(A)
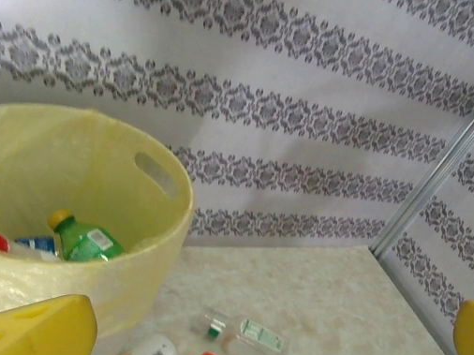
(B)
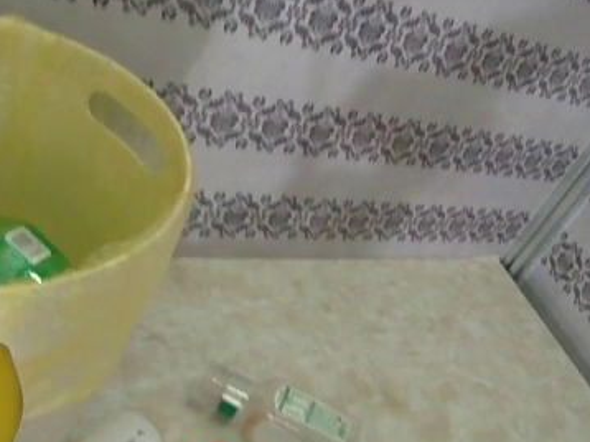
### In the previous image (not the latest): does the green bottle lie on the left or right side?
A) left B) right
A

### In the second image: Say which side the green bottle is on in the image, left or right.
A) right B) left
B

